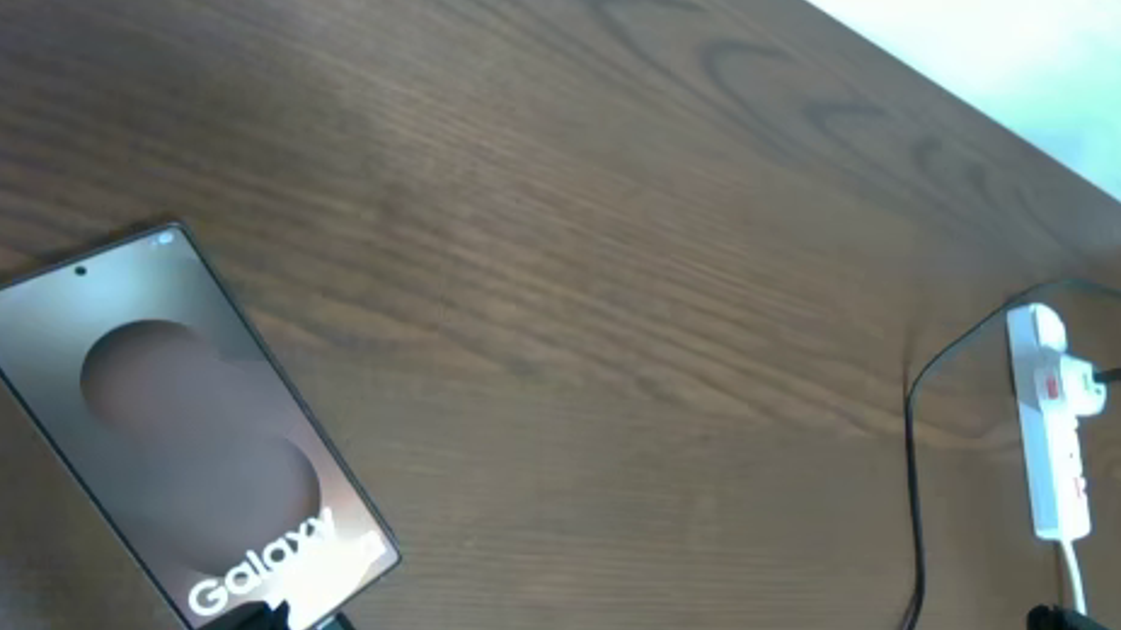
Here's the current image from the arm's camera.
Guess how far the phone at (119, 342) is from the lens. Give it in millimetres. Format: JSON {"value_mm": 286}
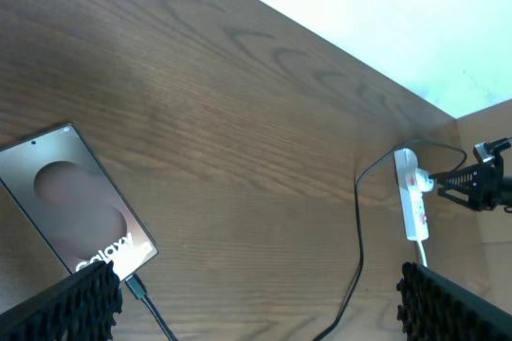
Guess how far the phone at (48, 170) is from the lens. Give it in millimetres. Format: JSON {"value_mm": 289}
